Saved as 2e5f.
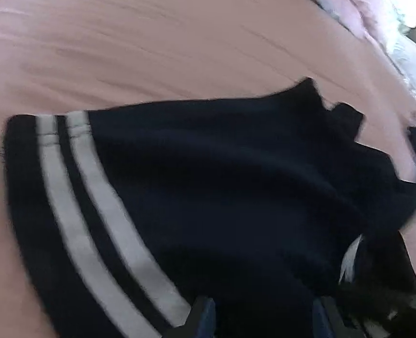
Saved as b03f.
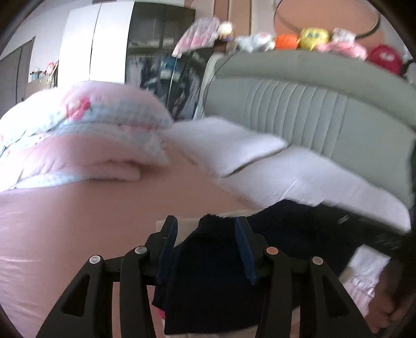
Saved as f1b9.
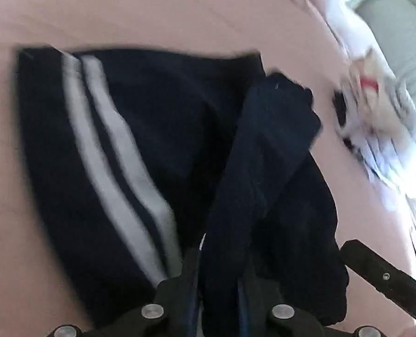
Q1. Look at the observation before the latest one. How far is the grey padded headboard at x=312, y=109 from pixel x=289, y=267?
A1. About 27.8 inches.

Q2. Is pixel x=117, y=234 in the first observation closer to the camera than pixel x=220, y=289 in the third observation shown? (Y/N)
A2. N.

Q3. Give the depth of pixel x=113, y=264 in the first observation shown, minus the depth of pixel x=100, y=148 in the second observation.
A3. -10.2 inches.

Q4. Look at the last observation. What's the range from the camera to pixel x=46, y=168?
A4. About 5.0 inches.

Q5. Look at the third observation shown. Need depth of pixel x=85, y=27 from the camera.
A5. About 7.4 inches.

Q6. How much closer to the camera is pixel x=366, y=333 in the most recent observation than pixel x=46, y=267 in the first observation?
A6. 1.6 inches.

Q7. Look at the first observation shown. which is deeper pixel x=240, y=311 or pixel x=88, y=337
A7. Pixel x=240, y=311.

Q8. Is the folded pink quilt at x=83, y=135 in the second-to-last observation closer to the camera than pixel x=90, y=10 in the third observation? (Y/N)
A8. N.

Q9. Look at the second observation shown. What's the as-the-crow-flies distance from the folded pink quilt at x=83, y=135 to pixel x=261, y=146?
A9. About 24.5 inches.

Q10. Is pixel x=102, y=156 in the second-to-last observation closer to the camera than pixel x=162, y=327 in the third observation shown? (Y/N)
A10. N.

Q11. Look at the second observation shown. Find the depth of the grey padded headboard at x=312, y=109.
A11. About 20.9 inches.

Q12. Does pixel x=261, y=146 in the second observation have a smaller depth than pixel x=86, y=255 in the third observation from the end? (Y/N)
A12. N.

